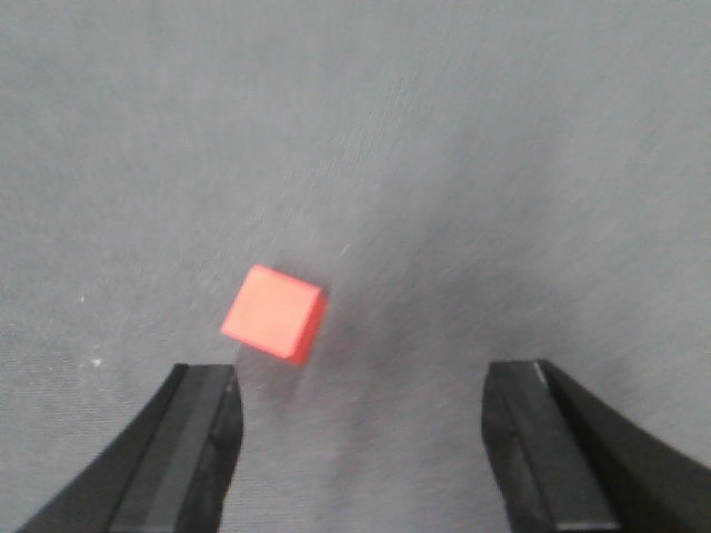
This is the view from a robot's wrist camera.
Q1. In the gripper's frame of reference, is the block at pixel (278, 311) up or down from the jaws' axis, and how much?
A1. Down 49 millimeters

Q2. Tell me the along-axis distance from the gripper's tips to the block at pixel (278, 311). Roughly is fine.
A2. Roughly 129 millimeters

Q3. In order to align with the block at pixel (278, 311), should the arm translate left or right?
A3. Left

